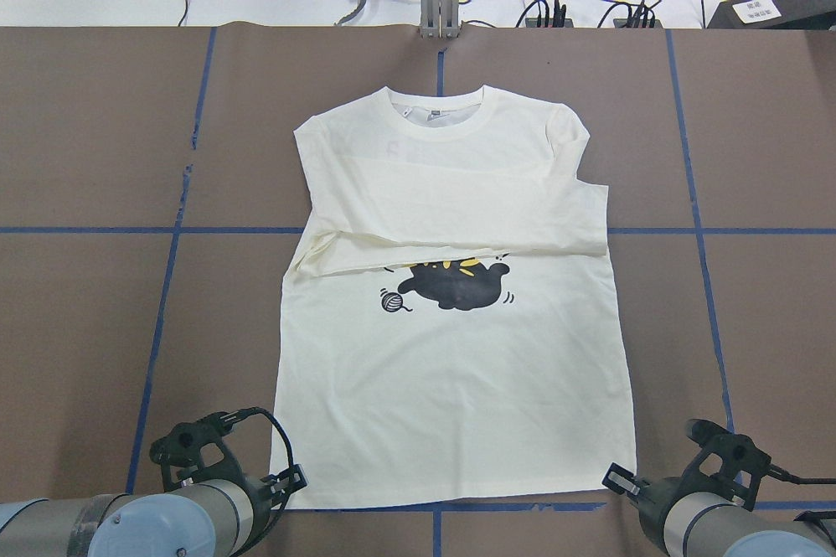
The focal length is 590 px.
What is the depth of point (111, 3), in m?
1.20
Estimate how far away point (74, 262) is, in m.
0.87
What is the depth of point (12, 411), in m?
0.79
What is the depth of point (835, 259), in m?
0.89
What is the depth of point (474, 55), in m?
1.02
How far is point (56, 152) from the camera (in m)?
0.94
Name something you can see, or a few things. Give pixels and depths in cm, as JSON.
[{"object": "black power adapter box", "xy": [770, 14], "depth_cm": 111.7}, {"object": "aluminium frame post", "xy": [439, 18], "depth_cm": 98.9}]
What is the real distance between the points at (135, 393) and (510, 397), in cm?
51.7
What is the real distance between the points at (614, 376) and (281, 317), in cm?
48.1
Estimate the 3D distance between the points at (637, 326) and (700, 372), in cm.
10.7
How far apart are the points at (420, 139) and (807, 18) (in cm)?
79.5
